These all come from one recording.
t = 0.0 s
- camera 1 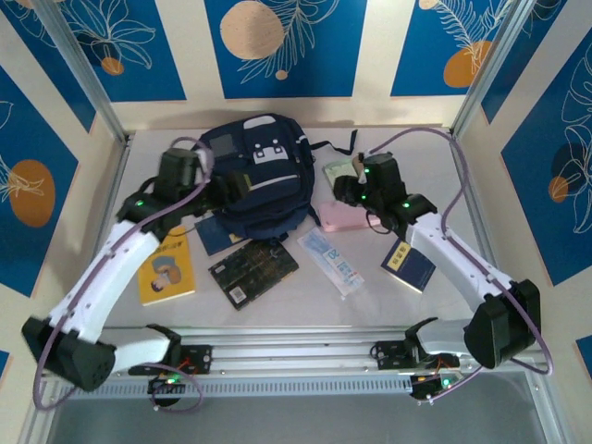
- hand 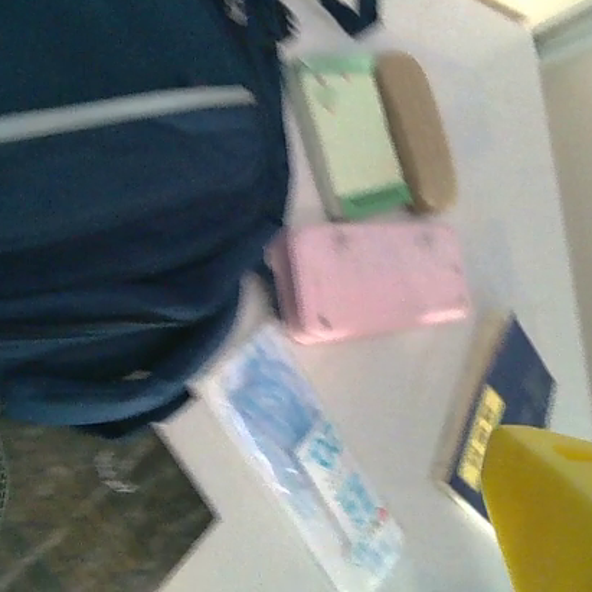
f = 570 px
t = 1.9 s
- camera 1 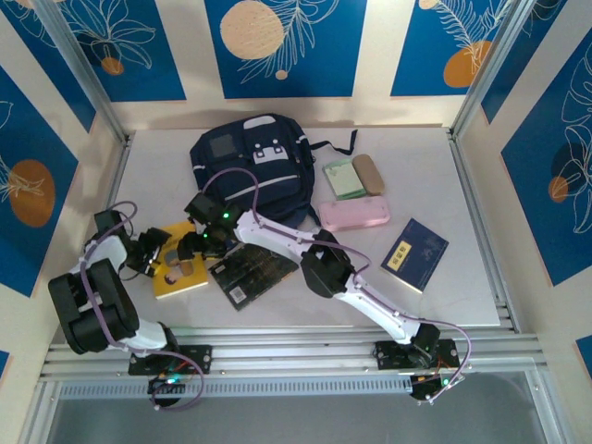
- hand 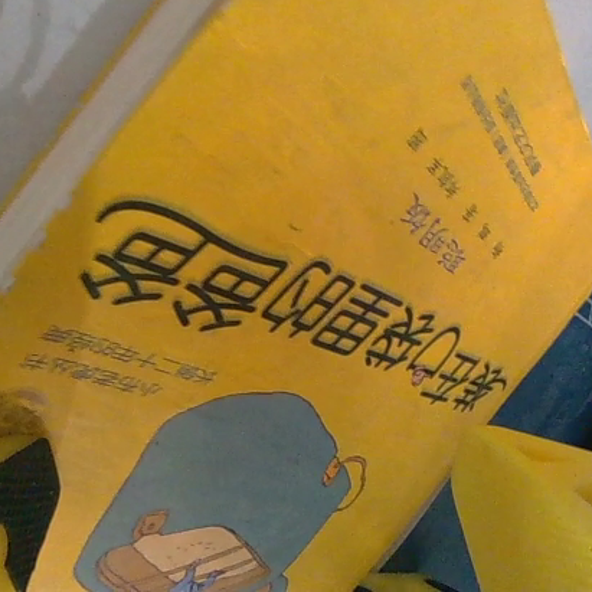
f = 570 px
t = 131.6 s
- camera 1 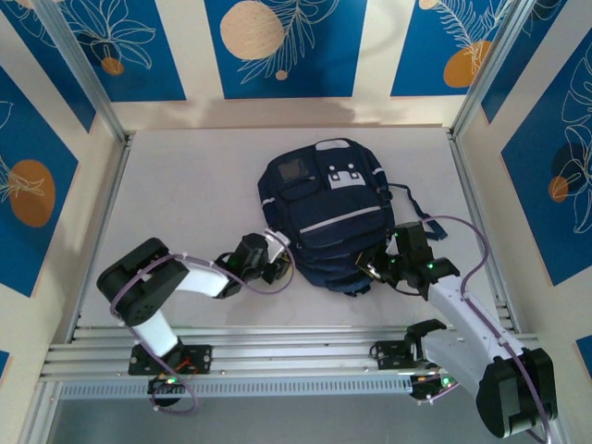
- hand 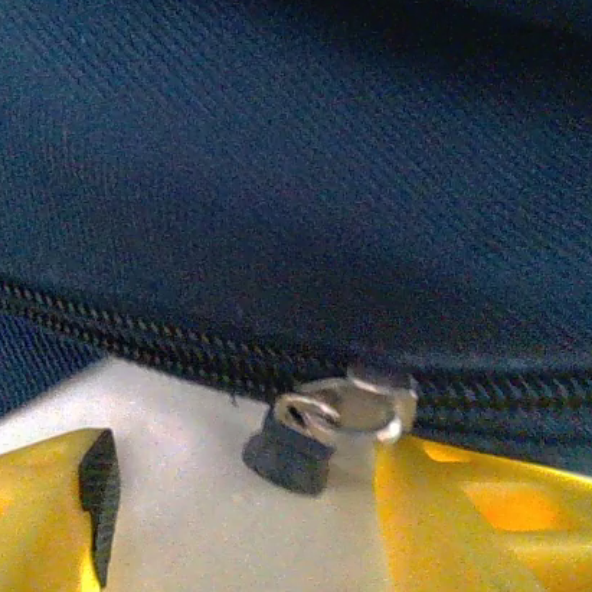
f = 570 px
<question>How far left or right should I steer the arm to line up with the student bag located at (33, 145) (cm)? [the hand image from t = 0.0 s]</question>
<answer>Left by 10.2 cm.</answer>
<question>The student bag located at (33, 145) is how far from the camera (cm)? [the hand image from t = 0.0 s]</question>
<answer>28.0 cm.</answer>
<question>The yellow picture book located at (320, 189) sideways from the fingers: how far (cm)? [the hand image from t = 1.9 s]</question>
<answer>Right by 1.2 cm.</answer>
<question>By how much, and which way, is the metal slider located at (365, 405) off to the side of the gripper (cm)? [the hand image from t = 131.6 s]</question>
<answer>Right by 1.6 cm.</answer>
